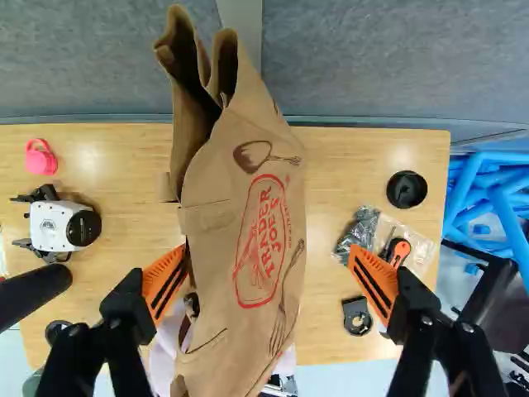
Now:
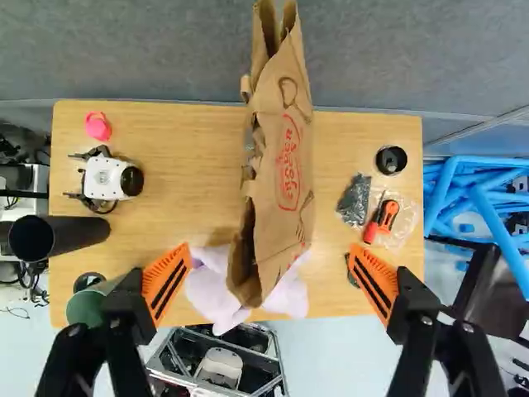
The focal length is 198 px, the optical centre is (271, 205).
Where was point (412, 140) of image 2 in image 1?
[435, 161]
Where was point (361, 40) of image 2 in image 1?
[377, 49]
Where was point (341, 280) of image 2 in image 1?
[336, 327]
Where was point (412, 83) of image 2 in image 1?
[445, 94]
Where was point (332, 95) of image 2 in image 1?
[335, 106]
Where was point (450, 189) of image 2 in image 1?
[470, 191]
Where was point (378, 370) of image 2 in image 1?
[374, 367]
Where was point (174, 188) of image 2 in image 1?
[139, 230]
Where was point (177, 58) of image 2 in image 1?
[112, 76]
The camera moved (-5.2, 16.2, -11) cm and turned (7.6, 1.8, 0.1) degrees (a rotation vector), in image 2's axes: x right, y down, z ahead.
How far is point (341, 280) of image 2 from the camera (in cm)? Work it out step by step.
Match in image 1: (336, 327)
Lens distortion: small
Corrected for the turn = (336, 327) rotated by (-7.6, -1.8, -0.1) degrees = (335, 365)
Disparity in y = 365 − 280 = 85 px
Pixels from centre = 365 − 205 = 160 px
Depth = (focal length × move down − pixels from centre × move ahead) / disparity = (198 × 16.2 − 160 × (-11)) / 85 = (3207.6 − (-1760)) / 85 = 4967.6 / 85 = 58.4 cm
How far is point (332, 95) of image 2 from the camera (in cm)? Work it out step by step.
Match in image 1: (335, 106)
Lens distortion: small
Corrected for the turn = (335, 106) rotated by (-7.6, -1.8, -0.1) degrees = (325, 138)
Disparity in y = 138 − 95 = 43 px
Pixels from centre = 138 − 205 = -67 px
Depth = (focal length × move down − pixels from centre × move ahead) / disparity = (198 × 16.2 − (-67) × (-11)) / 43 = (3207.6 − 737) / 43 = 2470.6 / 43 = 57.5 cm
